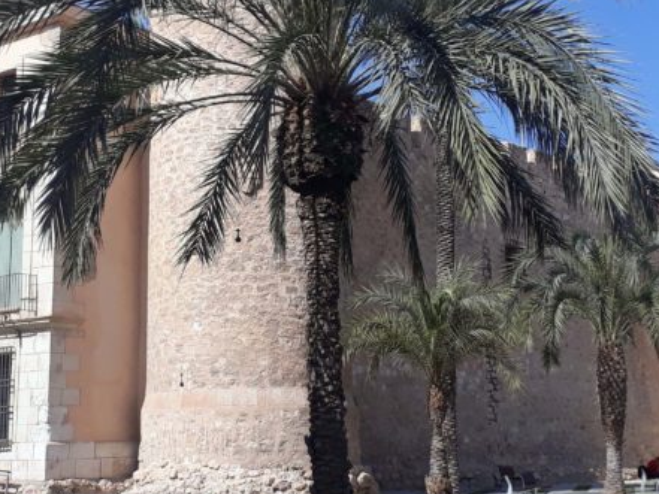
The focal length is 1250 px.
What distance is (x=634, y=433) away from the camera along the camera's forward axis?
34.7 meters

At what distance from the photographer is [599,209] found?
402 inches

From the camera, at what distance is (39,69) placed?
36.9 ft

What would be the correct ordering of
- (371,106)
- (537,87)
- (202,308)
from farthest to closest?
(202,308) → (371,106) → (537,87)

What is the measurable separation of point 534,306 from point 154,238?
730 centimetres

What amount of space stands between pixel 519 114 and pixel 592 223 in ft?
77.4

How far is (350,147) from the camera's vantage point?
11013 millimetres

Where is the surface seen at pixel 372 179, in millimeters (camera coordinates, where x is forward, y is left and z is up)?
(26920, -927, 1452)

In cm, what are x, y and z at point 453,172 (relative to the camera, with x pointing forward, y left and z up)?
(1183, -117, 71)

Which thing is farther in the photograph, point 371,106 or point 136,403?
point 136,403

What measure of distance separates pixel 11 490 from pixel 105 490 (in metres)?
1.73

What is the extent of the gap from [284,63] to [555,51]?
93.4 inches

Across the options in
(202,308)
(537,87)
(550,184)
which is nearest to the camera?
(537,87)

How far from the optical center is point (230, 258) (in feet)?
74.4

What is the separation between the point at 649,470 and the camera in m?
29.4

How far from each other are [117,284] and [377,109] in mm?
13398

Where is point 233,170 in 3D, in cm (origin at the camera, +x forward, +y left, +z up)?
(1352, 104, 83)

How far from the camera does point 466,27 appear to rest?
11.4 m

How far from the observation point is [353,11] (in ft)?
36.8

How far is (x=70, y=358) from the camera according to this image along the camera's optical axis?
2302 centimetres

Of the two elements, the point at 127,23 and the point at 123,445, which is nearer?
the point at 127,23

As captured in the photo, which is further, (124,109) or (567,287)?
(567,287)

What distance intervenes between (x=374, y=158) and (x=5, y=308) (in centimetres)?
834
